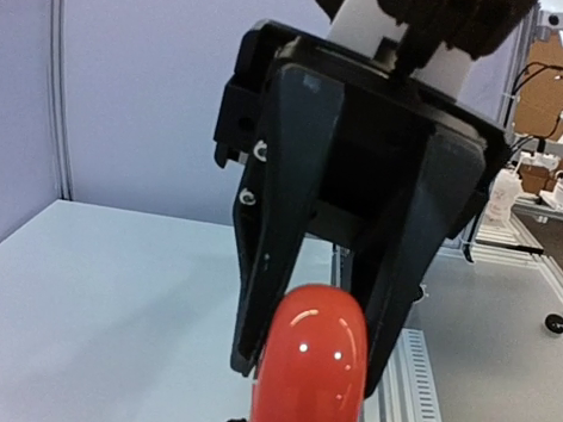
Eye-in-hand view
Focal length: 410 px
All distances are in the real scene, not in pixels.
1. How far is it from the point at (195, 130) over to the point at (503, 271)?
778 mm
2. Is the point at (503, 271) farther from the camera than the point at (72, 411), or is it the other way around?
the point at (503, 271)
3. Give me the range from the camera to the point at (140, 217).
900 mm
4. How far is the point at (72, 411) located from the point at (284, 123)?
497 mm
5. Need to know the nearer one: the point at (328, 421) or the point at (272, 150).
the point at (328, 421)
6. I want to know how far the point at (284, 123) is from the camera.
103 mm
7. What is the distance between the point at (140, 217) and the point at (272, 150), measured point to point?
860 mm
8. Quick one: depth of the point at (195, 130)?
884 mm
